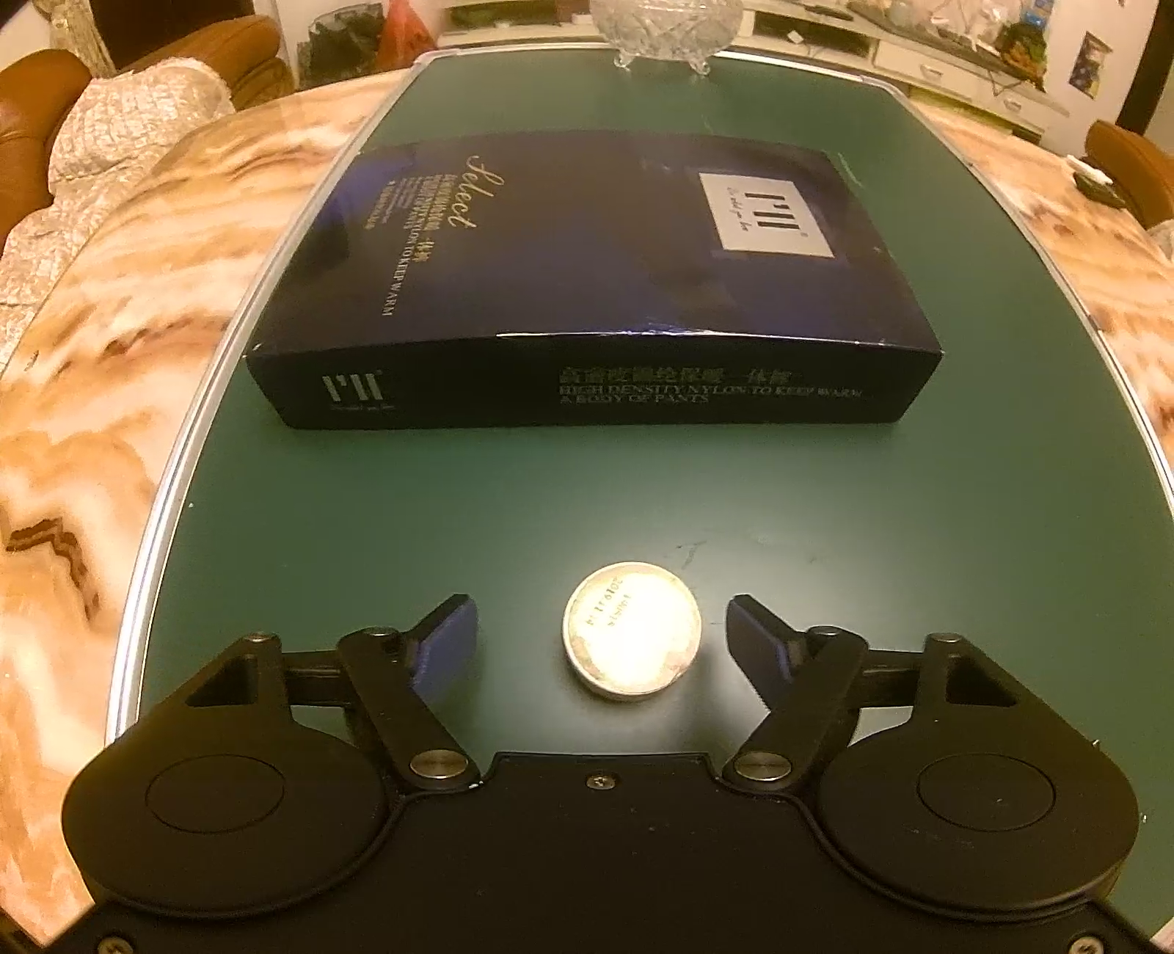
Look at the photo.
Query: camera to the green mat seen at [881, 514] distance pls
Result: 20.0 cm
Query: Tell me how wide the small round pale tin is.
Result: 4.1 cm
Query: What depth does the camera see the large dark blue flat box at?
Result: 19.1 cm
